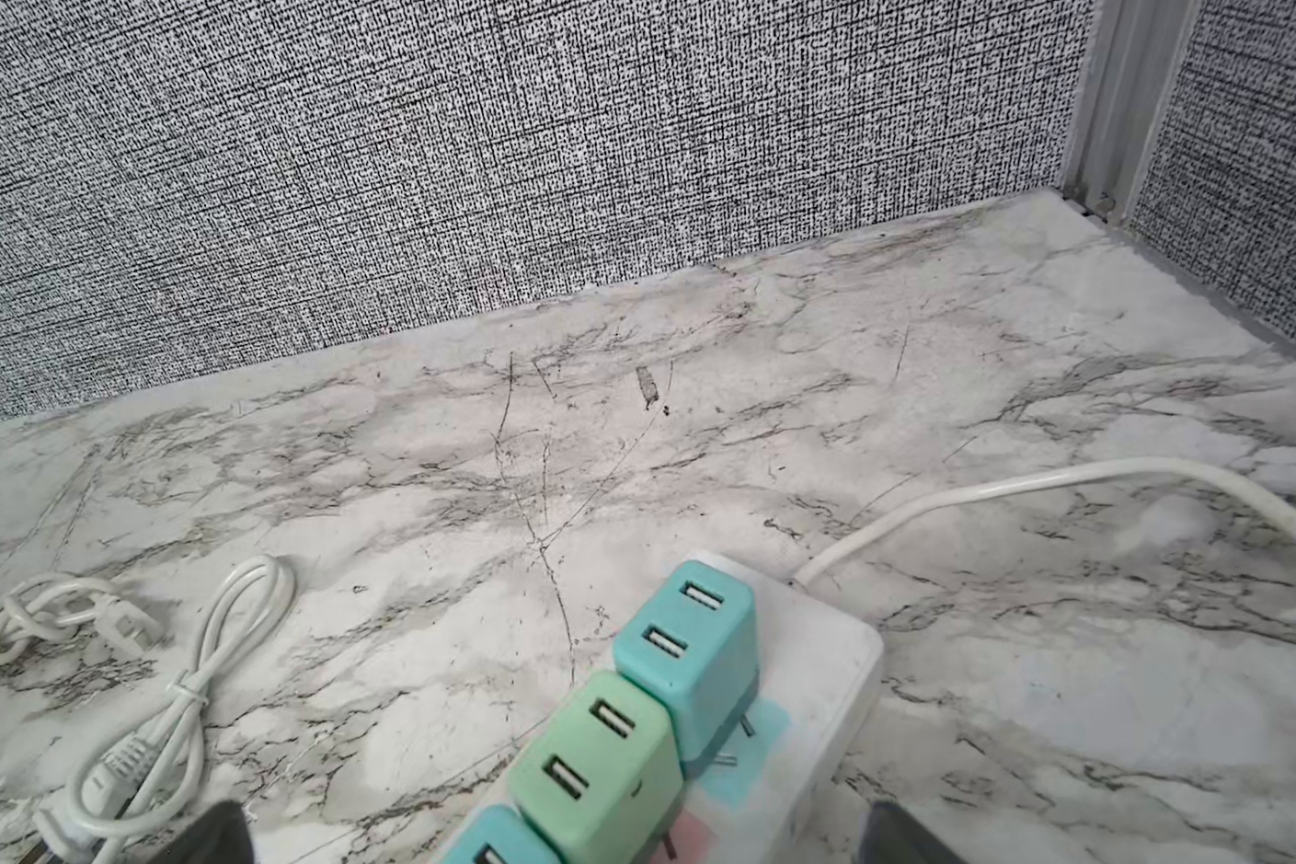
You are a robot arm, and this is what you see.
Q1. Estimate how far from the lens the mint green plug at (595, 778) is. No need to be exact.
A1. 15 cm or so.

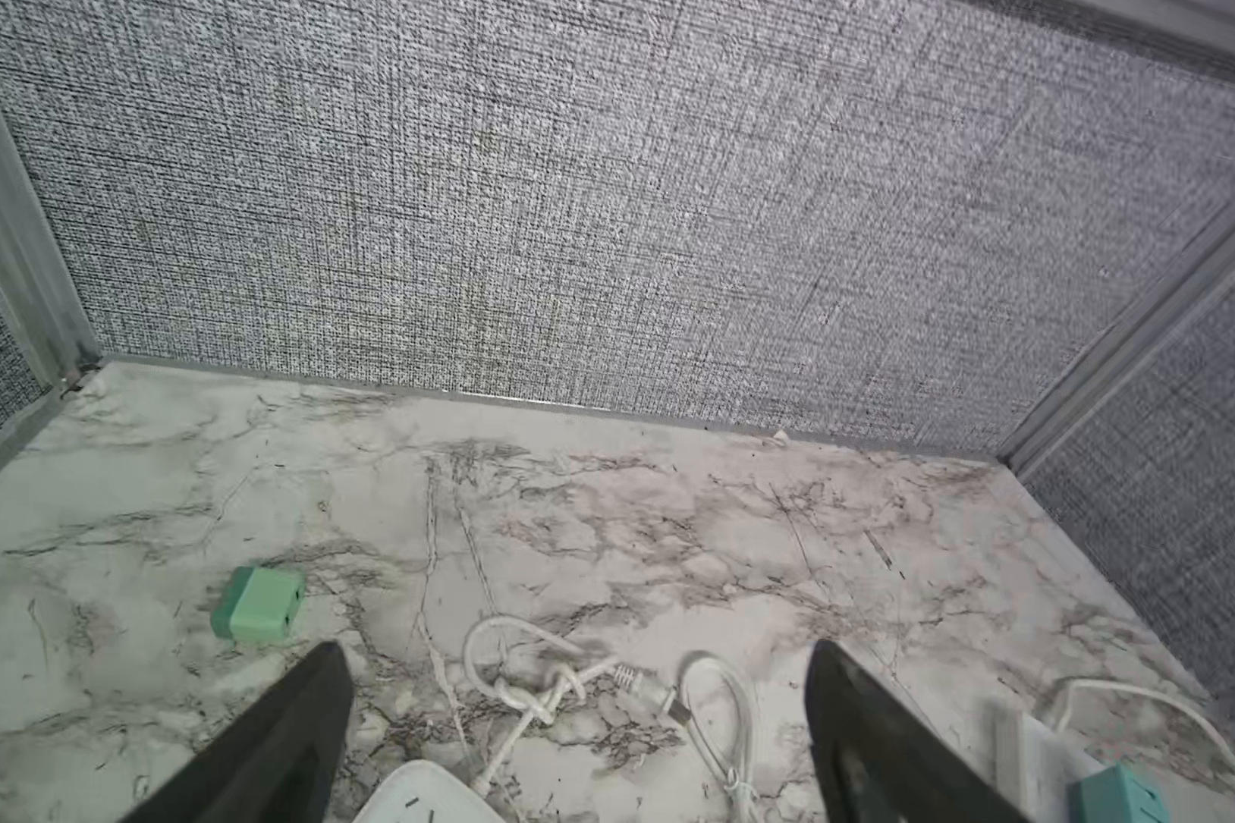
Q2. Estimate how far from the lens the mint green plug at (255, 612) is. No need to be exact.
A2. 34 cm or so.

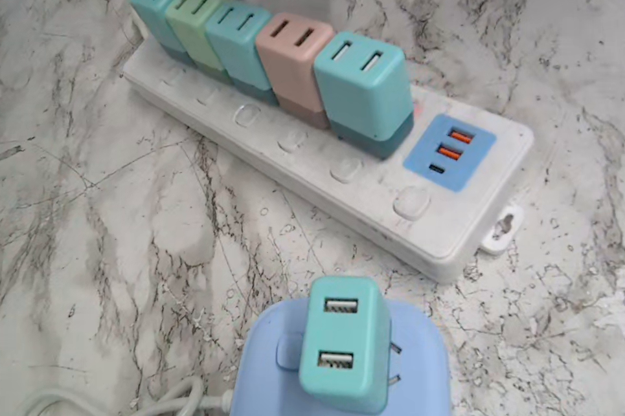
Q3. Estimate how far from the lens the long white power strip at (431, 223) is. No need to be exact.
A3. 20 cm or so.

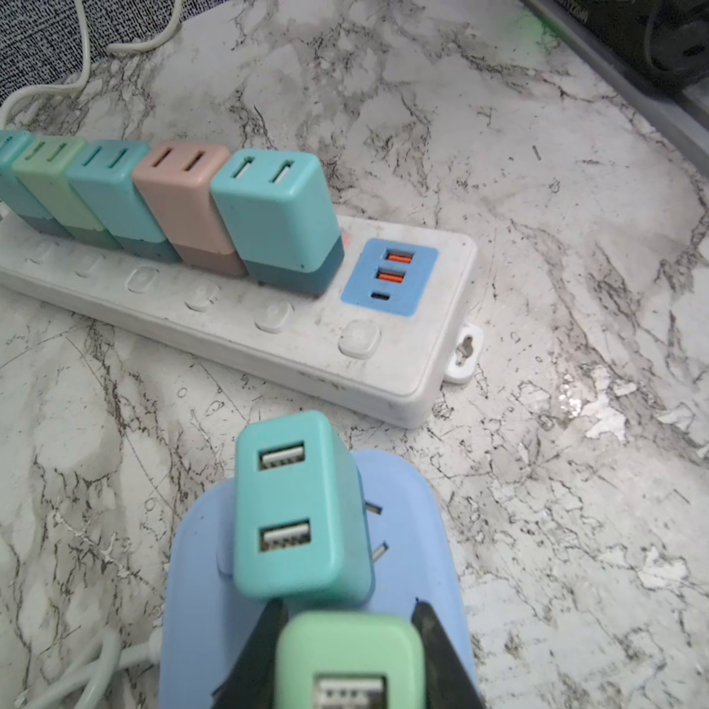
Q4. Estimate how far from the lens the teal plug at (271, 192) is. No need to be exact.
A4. 15 cm or so.

